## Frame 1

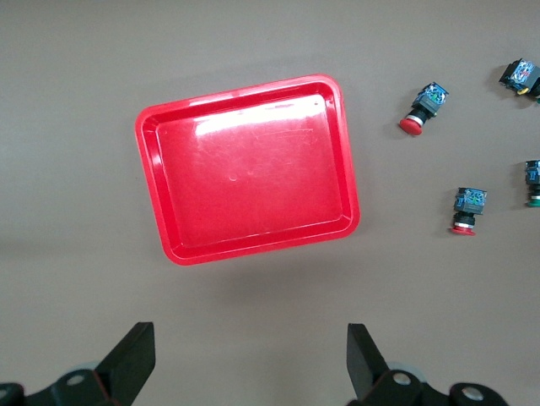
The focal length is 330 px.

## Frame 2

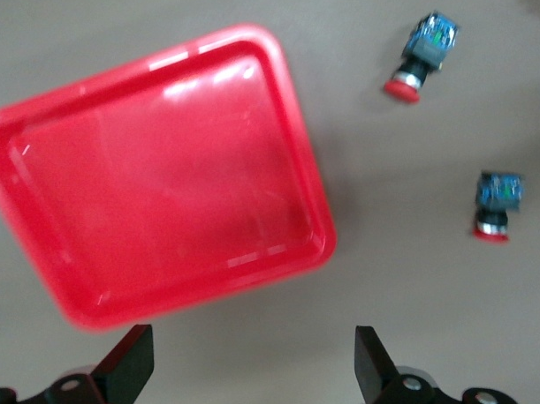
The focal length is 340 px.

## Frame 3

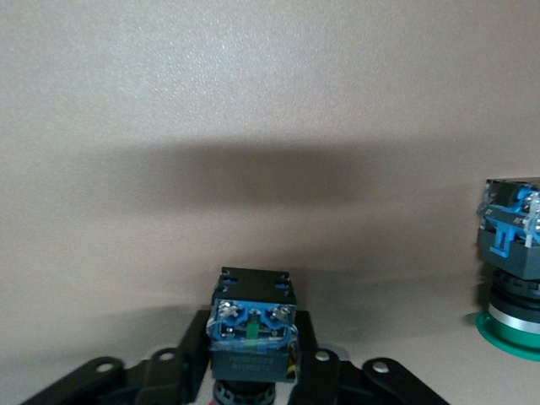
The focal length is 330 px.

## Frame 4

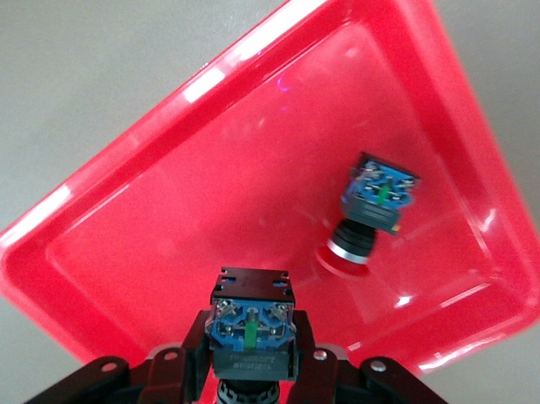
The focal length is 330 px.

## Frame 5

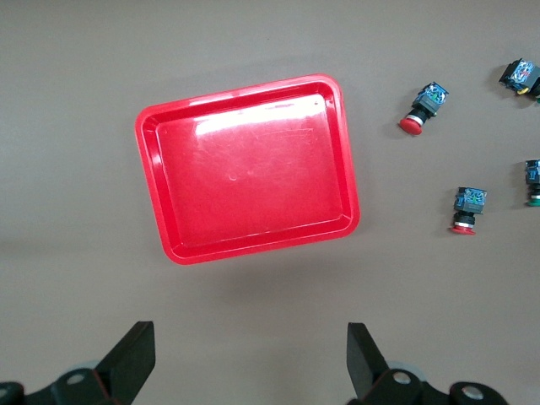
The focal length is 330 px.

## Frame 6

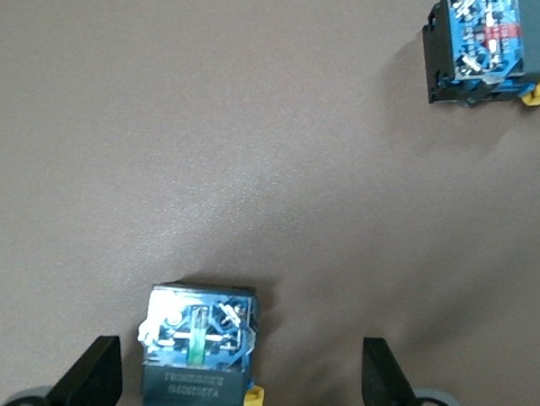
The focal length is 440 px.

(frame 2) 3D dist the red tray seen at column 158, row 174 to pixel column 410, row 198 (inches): 11.3
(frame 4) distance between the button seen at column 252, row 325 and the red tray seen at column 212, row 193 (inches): 4.8
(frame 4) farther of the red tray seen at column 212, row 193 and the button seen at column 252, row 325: red tray
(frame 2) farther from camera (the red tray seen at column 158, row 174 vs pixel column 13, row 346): pixel column 13, row 346
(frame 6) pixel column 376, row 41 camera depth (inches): 6.8
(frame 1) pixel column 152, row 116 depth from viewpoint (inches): 20.3
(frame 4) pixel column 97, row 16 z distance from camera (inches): 7.7
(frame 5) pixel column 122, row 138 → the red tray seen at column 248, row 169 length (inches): 8.6
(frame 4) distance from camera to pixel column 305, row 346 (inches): 4.9
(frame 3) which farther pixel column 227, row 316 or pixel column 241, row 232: pixel column 241, row 232
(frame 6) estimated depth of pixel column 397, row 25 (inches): 6.8
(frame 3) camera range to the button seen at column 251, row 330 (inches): 4.9
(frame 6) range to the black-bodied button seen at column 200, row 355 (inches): 5.3
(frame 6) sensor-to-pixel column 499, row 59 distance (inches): 5.7
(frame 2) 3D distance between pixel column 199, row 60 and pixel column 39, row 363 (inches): 17.4
